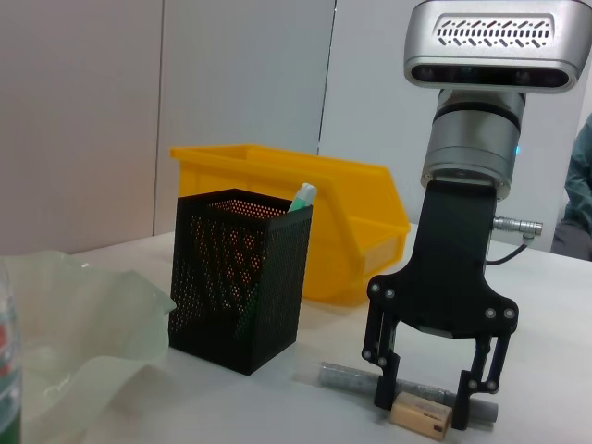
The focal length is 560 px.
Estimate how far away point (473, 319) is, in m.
0.32
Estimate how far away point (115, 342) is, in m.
0.36
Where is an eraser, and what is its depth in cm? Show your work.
Pixel: (419, 413)
Edges: (393, 406), (448, 425)
Size in pixels = sqrt((448 - 393)^2 + (425 - 406)^2) = 58 px
Real size ≈ 3.3 cm
Depth = focal length * real size / size in pixels = 560 * 3.3 / 58 = 31.9 cm
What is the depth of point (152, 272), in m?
0.56
